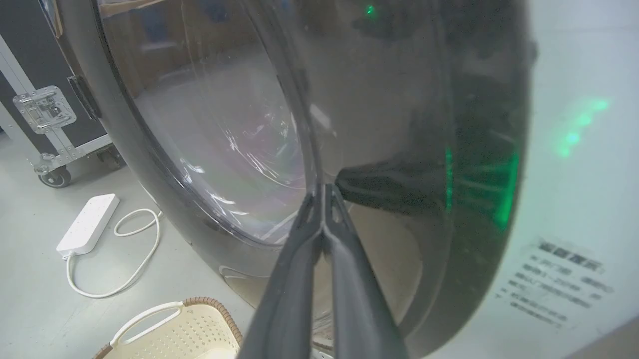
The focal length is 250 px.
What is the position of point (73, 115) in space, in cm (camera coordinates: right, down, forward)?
(-85.1, -21.7, 80.8)

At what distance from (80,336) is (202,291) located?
0.278m

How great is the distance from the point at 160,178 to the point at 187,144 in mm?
60

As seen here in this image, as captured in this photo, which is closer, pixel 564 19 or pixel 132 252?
pixel 564 19

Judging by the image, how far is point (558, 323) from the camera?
103mm

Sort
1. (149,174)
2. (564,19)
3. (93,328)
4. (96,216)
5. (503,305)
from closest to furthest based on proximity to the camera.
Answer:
(564,19) < (503,305) < (149,174) < (93,328) < (96,216)

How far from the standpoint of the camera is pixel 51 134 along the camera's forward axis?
0.775 meters

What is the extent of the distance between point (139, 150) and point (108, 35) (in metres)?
0.142

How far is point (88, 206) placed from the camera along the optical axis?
2.679ft

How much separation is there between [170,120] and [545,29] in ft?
1.229

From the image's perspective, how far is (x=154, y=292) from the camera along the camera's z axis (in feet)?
1.944

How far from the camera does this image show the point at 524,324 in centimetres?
11.5

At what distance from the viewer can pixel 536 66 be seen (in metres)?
0.068

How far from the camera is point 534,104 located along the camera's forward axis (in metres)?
0.073

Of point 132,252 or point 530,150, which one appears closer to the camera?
point 530,150

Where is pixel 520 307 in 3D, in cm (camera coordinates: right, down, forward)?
(9.7, 6.2, 11.2)

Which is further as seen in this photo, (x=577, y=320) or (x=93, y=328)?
(x=93, y=328)

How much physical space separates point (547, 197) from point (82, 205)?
4.044ft

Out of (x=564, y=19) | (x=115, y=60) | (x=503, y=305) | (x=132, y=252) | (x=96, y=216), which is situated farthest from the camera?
(x=96, y=216)

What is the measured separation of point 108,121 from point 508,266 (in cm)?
44.9

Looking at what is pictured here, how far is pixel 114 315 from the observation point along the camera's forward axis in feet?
1.804

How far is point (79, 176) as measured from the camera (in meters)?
1.018

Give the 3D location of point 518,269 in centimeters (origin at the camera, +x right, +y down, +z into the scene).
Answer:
(8.8, 4.0, 10.3)
